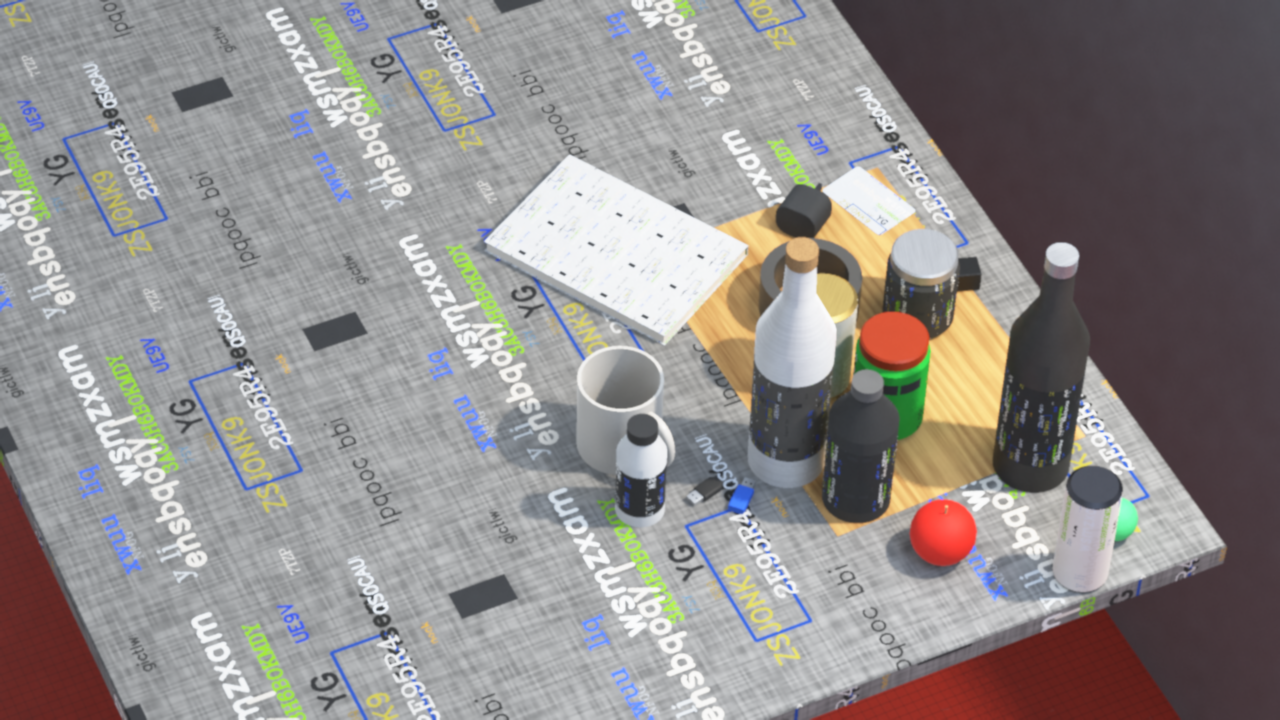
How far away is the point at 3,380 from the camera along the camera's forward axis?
3845mm

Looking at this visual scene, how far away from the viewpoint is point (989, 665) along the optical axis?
482.1 centimetres

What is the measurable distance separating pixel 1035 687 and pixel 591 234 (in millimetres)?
1124

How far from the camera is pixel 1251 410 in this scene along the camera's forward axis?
4321mm

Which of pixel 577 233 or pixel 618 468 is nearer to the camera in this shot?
pixel 618 468

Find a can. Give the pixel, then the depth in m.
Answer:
(1087, 528), 3.621 m

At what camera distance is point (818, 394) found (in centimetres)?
368.2

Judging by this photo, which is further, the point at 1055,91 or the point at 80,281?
the point at 1055,91

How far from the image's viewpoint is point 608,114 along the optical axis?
4108 millimetres

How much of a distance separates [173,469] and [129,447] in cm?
5.3

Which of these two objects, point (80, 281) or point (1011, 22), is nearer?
point (80, 281)

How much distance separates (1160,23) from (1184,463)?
57.7 centimetres

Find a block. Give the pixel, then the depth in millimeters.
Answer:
(969,274), 3933 millimeters

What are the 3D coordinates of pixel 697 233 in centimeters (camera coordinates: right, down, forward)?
(5.9, -13.0, 397.6)

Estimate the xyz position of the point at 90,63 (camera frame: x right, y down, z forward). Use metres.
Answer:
(-0.587, -0.317, 4.142)

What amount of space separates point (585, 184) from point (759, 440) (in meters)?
0.416

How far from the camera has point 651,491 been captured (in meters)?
3.701

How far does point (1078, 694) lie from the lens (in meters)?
4.794

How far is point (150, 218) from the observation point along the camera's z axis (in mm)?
3995
